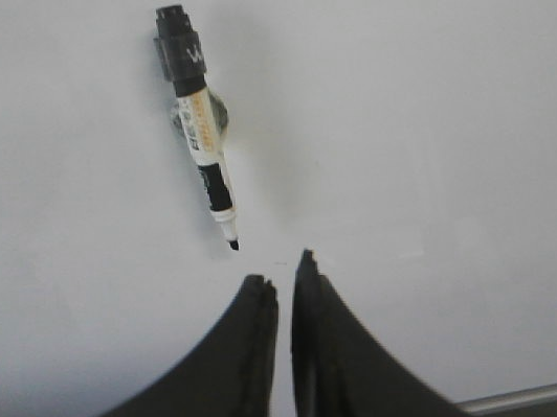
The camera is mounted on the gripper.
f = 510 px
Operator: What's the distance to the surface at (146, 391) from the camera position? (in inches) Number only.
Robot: 2.8
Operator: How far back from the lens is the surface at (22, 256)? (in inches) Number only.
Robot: 12.4
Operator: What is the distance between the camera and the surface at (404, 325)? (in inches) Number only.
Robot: 14.6
